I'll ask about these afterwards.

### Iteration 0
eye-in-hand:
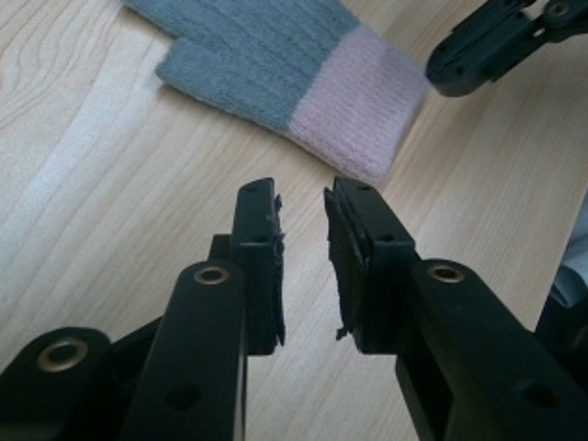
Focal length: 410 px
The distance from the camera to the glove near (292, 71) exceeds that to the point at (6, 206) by 0.049 m.
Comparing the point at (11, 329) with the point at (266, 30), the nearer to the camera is the point at (11, 329).
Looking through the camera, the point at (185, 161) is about 0.184 m away.

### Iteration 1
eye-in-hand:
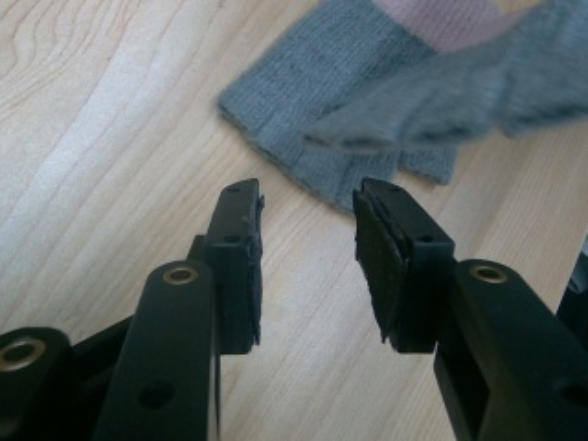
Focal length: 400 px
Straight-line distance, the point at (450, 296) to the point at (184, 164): 0.130 m.

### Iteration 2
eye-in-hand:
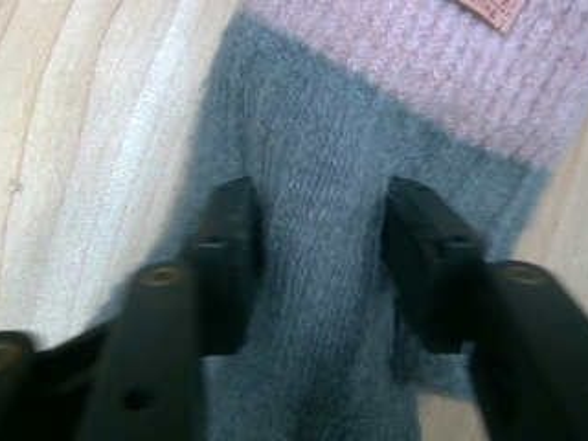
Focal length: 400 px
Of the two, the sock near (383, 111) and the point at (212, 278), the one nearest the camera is the point at (212, 278).
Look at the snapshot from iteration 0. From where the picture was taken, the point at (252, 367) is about 0.171 m away.
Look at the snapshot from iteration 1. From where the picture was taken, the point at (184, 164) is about 0.173 m away.
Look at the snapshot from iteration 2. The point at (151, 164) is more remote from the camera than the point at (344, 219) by 0.026 m.
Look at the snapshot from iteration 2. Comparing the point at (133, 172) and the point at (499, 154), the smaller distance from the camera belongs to the point at (499, 154).
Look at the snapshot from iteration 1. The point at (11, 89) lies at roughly 0.159 m from the camera.
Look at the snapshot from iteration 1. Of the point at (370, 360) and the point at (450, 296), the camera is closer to the point at (450, 296).
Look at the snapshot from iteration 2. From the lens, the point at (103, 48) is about 0.118 m away.
